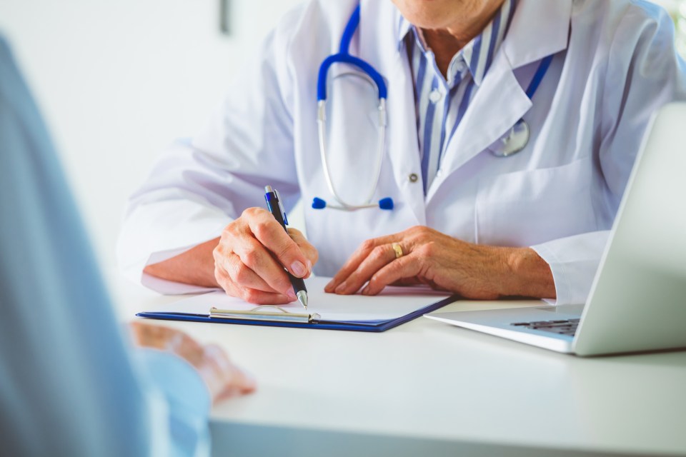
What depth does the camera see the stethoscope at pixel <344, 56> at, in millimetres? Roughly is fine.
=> 1271 millimeters.
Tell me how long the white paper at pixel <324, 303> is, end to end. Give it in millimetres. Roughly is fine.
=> 290 millimeters.
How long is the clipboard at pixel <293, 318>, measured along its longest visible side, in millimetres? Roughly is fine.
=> 280 millimeters.
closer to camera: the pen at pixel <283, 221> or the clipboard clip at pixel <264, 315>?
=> The clipboard clip.
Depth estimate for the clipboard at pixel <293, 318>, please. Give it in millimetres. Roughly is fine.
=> 879 millimeters.
